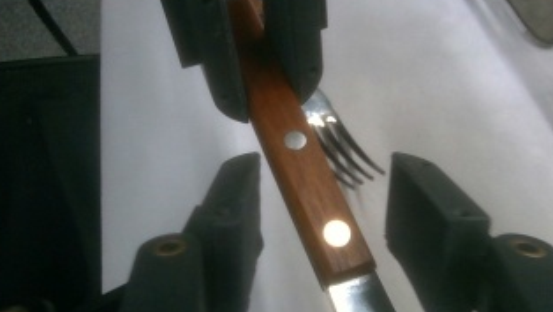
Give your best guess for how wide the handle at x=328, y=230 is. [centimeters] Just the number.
1.3
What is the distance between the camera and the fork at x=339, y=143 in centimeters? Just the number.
17.7
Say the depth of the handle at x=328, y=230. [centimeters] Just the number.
8.9
